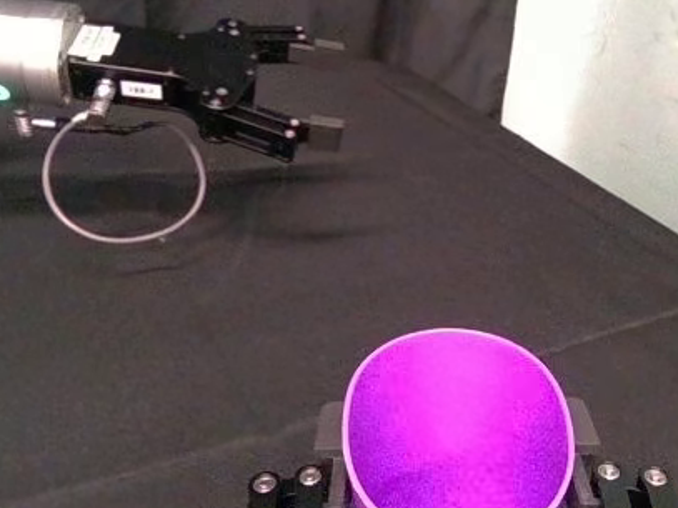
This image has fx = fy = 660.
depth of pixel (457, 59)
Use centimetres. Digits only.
88.8
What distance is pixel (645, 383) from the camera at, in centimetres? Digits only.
32.8
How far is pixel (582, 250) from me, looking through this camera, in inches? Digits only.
17.6
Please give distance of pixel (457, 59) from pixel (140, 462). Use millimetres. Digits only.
746
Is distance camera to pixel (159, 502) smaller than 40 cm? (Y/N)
Y
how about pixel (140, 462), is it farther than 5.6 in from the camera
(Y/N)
Y
